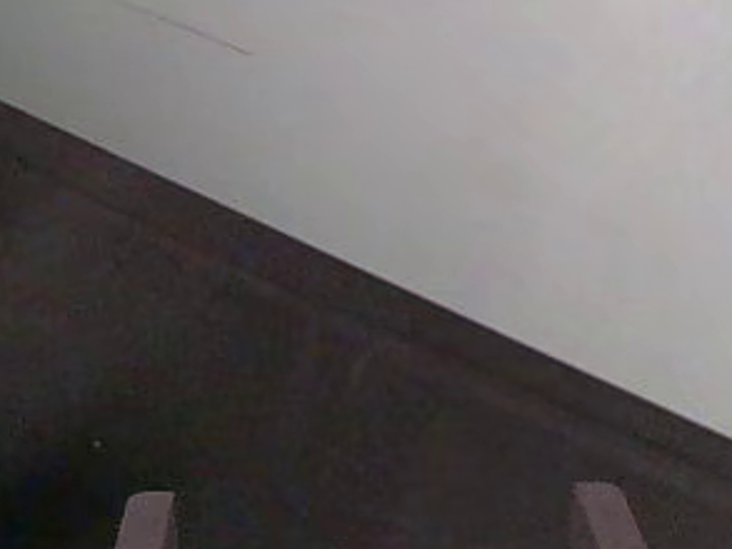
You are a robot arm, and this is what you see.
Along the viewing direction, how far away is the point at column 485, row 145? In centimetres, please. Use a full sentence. From where the picture was taken, the point at column 485, row 145 is about 71.8 centimetres away.
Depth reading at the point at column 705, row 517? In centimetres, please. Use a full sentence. From where the picture was taken, the point at column 705, row 517 is about 37.1 centimetres away.
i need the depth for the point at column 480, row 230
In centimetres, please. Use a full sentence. The camera depth at the point at column 480, row 230 is 75.1 centimetres.
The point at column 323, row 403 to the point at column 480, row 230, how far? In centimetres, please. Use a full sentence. As the crow flies, the point at column 323, row 403 to the point at column 480, row 230 is 42.1 centimetres.
